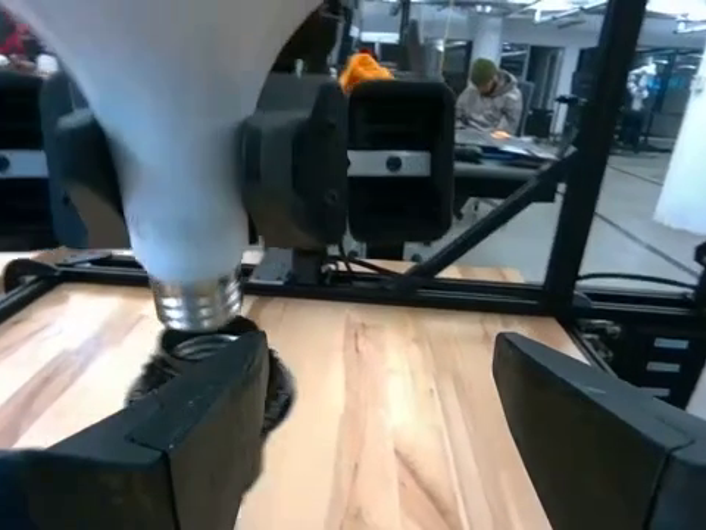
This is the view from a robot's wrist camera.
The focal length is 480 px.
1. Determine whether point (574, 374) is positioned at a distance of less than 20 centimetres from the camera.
yes
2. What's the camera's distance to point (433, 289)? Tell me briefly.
The depth is 70.8 centimetres.
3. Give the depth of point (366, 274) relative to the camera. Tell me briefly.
The camera is 73.5 centimetres from point (366, 274).
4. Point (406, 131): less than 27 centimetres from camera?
yes
